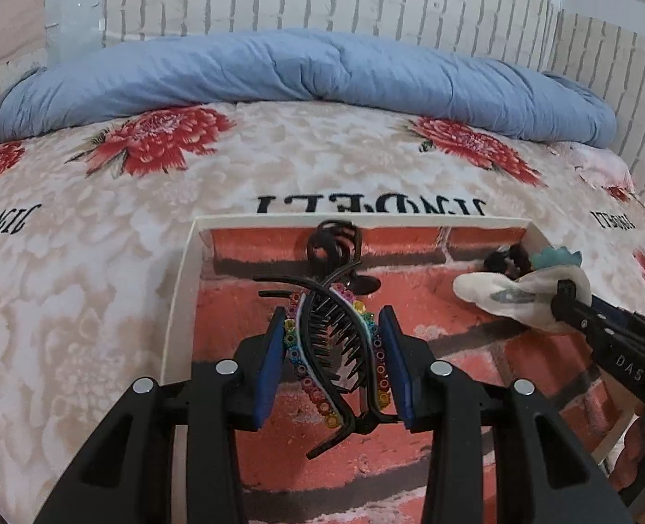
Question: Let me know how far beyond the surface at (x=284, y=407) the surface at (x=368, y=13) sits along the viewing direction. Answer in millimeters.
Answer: 526 millimetres.

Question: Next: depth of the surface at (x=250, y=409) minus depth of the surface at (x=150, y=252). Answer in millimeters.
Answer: -138 millimetres.

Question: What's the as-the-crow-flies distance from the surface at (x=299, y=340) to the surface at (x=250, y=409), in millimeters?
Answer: 44 millimetres.

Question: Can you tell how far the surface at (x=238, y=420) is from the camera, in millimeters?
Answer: 65 millimetres.

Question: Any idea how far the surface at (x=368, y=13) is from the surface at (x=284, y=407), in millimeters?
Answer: 1057 millimetres.

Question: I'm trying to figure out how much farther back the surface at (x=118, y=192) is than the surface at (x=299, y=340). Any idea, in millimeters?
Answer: 148 millimetres.

